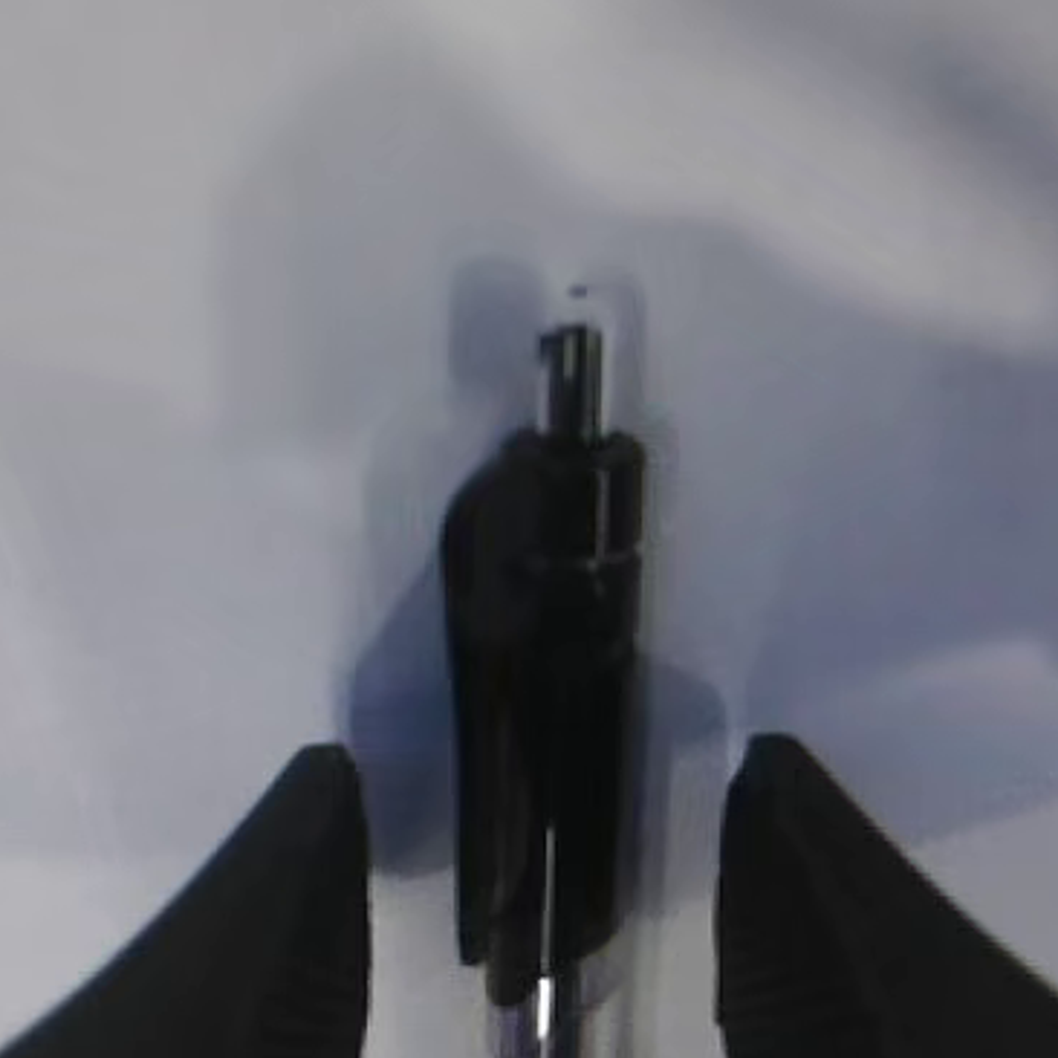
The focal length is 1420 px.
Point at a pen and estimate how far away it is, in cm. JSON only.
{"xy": [544, 533], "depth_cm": 10.8}
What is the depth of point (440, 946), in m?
0.129
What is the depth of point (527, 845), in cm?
11.5
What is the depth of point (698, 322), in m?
0.110
